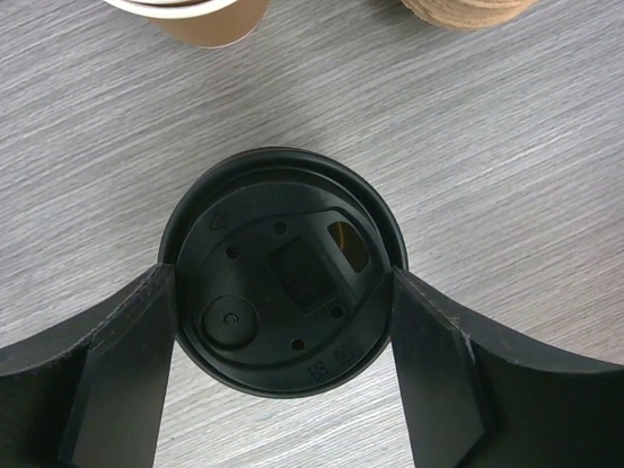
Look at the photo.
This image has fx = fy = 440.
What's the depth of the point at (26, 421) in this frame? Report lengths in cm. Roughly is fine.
6 centimetres
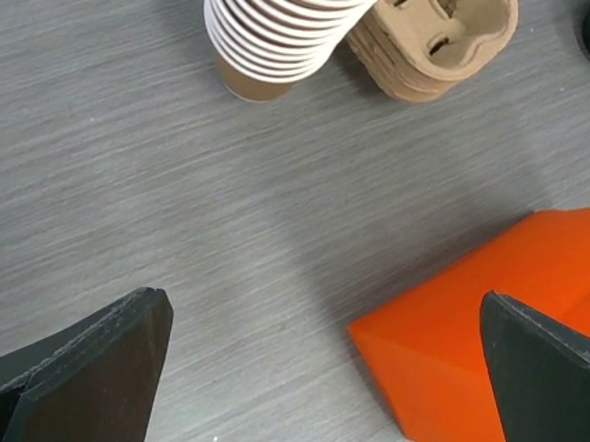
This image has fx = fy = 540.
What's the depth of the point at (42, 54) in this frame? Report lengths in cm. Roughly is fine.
42 centimetres
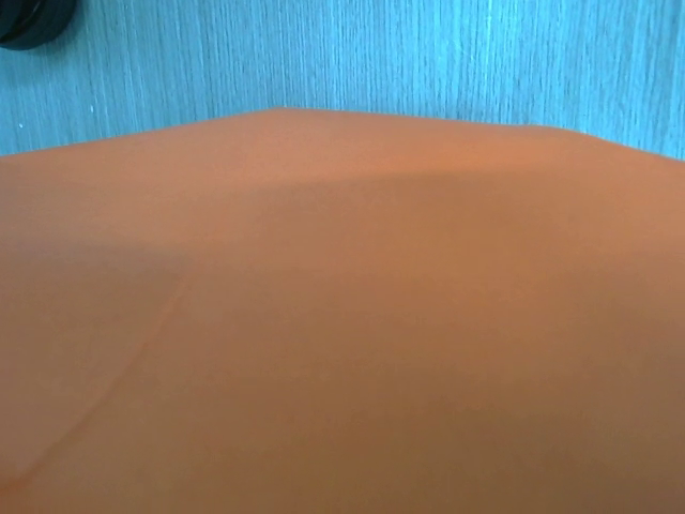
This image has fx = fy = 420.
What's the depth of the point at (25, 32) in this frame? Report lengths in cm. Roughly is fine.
25 centimetres
